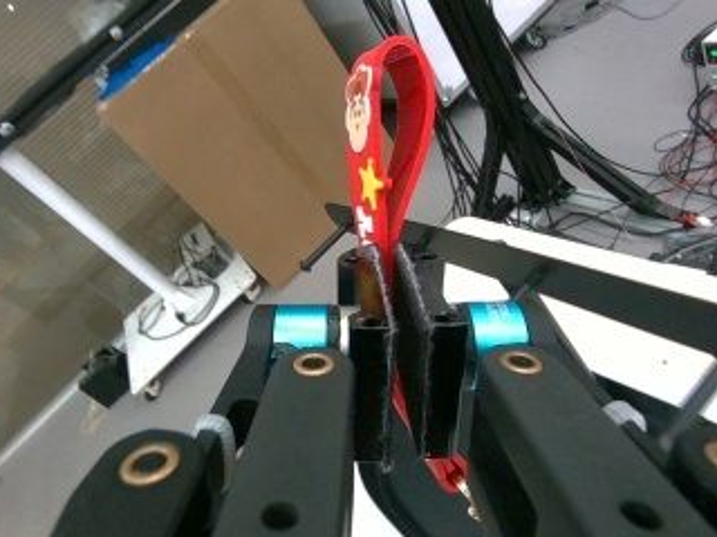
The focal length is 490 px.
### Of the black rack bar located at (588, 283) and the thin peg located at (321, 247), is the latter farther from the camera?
Yep

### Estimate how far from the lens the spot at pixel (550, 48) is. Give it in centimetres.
I'd say 207.4 centimetres.

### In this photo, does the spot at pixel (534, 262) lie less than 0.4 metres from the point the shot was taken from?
Yep

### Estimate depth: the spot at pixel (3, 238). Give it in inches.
Roughly 76.3 inches from the viewpoint.

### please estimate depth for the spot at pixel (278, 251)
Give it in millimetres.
It's 1816 millimetres away.

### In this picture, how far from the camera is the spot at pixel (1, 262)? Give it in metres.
It's roughly 1.967 metres from the lens.

